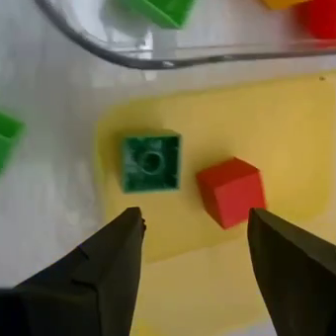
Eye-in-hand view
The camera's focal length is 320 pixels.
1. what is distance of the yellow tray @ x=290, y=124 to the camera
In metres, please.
About 0.228 metres.
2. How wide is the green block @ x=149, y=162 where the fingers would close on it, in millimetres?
About 33 millimetres.
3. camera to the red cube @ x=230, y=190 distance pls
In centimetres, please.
About 19.5 centimetres.
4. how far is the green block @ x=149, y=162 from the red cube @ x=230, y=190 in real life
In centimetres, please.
About 5.2 centimetres.
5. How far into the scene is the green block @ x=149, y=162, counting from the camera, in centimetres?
About 19.1 centimetres.
